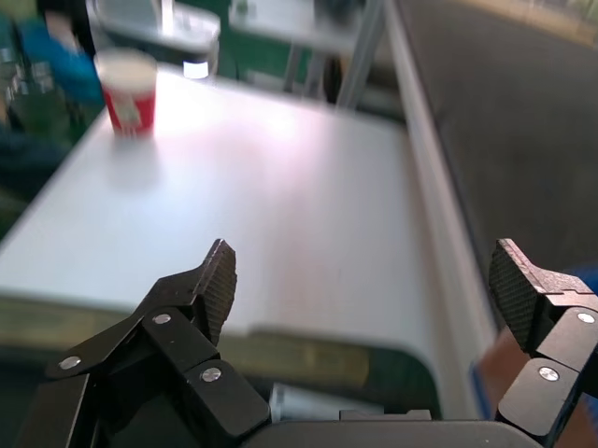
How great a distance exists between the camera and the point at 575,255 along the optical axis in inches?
13.21

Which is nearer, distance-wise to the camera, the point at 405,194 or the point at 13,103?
the point at 405,194

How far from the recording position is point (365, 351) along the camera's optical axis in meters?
0.456

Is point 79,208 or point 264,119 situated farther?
point 264,119

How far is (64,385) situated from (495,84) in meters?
0.639

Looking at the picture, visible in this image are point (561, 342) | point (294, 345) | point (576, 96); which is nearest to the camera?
point (561, 342)

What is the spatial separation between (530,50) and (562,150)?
360mm

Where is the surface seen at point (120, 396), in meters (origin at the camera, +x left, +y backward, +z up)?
(0.041, -0.097, -0.040)

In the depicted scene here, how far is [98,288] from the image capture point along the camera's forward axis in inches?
19.05

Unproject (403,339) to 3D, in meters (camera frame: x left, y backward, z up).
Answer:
(-0.129, -0.493, -0.143)

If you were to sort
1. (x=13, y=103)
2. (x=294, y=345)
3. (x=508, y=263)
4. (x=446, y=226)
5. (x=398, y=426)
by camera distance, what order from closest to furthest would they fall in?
(x=398, y=426), (x=508, y=263), (x=446, y=226), (x=294, y=345), (x=13, y=103)

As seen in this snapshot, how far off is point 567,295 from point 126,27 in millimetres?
2060

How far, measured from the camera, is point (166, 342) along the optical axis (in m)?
0.094

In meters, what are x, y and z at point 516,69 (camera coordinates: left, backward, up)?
(-0.353, -0.634, 0.252)

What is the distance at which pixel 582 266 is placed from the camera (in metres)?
0.327

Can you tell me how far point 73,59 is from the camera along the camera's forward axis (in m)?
1.495

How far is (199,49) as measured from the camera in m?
1.851

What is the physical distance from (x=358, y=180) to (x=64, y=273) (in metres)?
0.445

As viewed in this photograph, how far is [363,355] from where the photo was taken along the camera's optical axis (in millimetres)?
451

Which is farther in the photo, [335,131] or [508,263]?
[335,131]

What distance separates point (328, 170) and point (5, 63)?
1716mm

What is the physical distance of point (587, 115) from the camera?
0.561m

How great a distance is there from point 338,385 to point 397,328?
0.406 feet
